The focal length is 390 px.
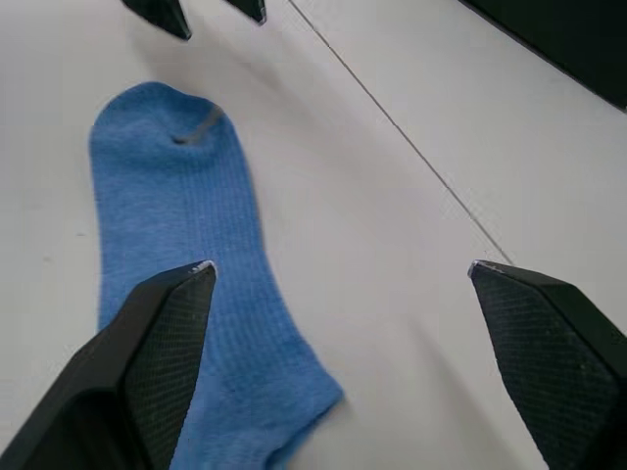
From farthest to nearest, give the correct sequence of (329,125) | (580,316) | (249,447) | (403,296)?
(329,125) > (403,296) > (249,447) > (580,316)

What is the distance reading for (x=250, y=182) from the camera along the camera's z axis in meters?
0.202

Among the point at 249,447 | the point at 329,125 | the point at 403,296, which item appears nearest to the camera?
the point at 249,447

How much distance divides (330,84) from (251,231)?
14.0 cm

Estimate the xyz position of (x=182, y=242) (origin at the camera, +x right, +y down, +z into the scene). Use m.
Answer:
(-0.061, 0.005, 0.180)

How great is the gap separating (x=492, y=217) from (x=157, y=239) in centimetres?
18.4

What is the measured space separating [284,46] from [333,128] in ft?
0.309

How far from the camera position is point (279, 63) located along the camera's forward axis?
10.95 inches

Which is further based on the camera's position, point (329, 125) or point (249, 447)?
point (329, 125)

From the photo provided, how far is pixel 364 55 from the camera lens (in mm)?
296

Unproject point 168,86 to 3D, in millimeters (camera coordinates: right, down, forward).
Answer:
(-84, -84, 220)

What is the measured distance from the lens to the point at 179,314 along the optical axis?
0.076 meters

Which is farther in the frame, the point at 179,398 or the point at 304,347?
the point at 304,347

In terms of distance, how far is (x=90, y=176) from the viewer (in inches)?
7.54

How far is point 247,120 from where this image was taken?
236 mm

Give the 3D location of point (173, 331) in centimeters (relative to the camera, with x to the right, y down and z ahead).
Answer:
(-2.6, 1.9, 7.3)

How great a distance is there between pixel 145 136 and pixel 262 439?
0.526ft

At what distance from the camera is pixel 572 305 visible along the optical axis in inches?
2.73

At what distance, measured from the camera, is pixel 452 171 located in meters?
0.241

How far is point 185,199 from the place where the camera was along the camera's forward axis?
19.3 centimetres

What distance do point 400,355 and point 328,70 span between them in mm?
210

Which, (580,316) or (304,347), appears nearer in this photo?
(580,316)

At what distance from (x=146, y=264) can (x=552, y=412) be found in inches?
6.12
